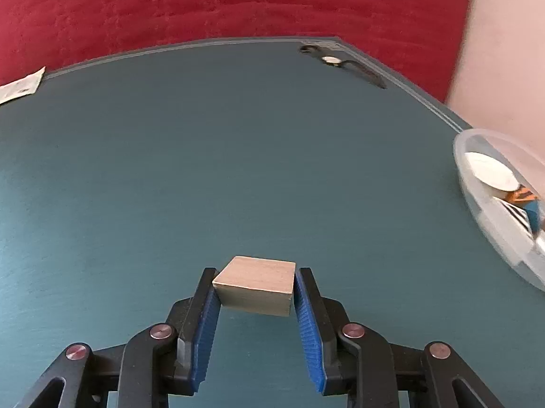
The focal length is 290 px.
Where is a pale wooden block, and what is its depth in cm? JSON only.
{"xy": [252, 285], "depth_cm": 10.8}
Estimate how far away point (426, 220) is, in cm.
20.7
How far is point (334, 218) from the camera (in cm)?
20.5
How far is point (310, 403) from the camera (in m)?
0.117
